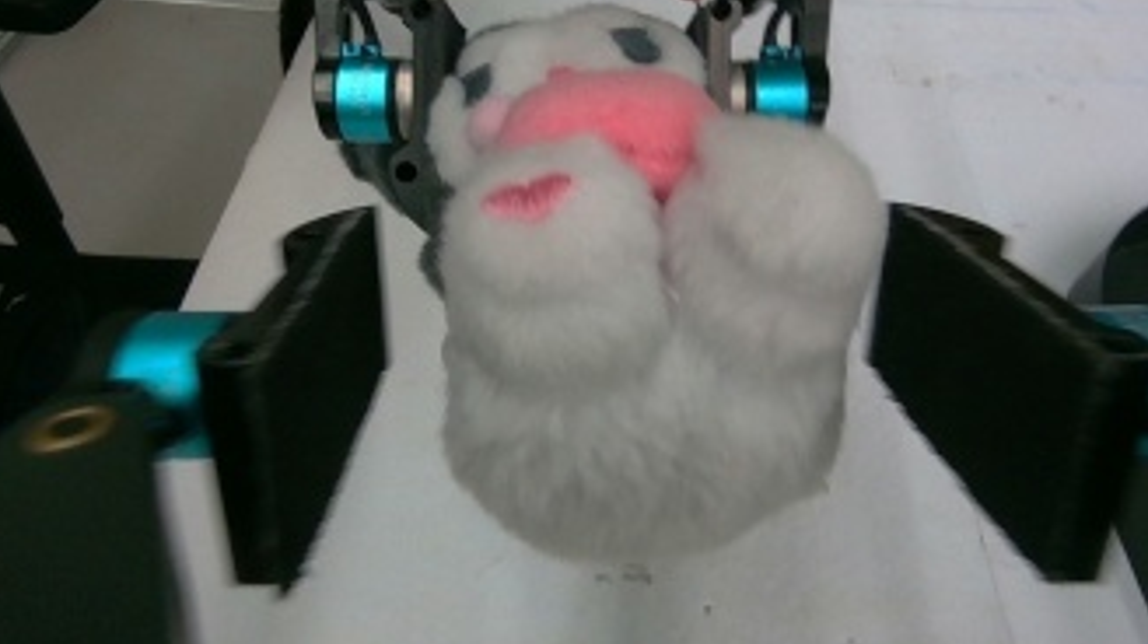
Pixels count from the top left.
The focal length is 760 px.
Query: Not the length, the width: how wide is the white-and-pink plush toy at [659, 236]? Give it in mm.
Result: 42 mm
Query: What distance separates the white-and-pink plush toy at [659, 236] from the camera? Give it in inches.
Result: 3 in
